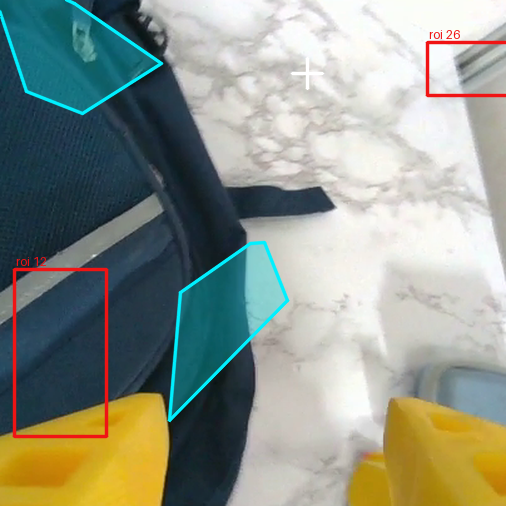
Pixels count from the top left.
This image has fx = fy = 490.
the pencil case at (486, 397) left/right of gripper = right
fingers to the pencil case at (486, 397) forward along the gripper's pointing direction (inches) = 10
